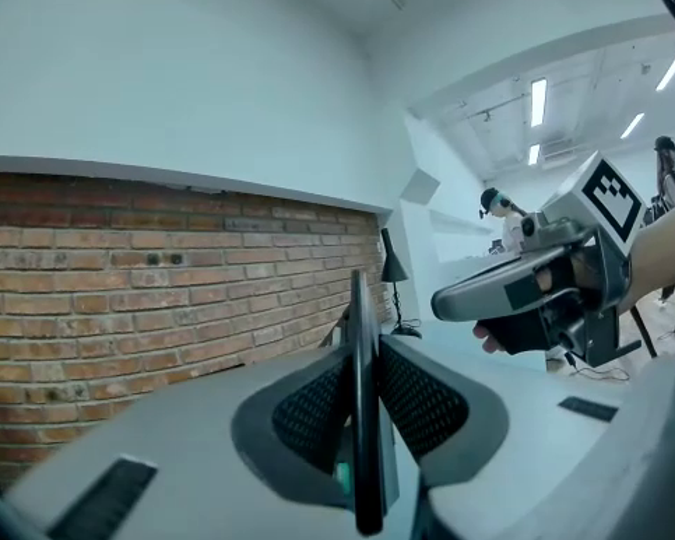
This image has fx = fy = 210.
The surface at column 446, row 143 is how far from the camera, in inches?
104.9 in.
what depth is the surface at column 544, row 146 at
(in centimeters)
292.1 cm.
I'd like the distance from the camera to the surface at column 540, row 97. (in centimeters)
147.5 cm.
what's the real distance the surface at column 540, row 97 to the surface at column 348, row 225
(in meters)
3.420 m.
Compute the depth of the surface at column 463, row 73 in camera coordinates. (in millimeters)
791 mm.
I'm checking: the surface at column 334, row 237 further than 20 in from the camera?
Yep.
